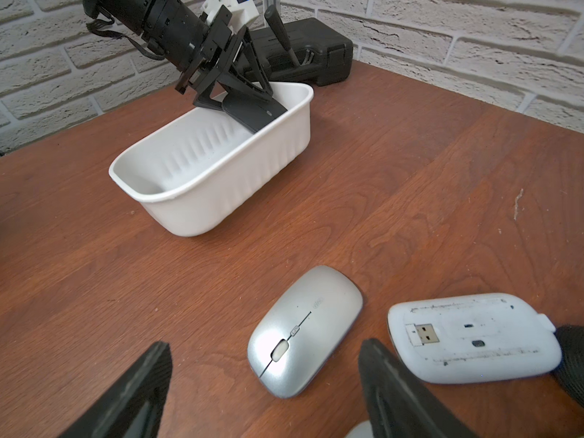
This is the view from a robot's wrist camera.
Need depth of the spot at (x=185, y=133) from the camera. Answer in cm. 31.6
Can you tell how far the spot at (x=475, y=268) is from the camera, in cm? 25.3
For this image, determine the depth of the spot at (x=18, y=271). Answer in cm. 25.2
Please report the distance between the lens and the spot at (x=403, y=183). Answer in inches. 12.6
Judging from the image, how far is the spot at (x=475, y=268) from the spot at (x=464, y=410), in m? 0.116
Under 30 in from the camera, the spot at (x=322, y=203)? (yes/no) yes
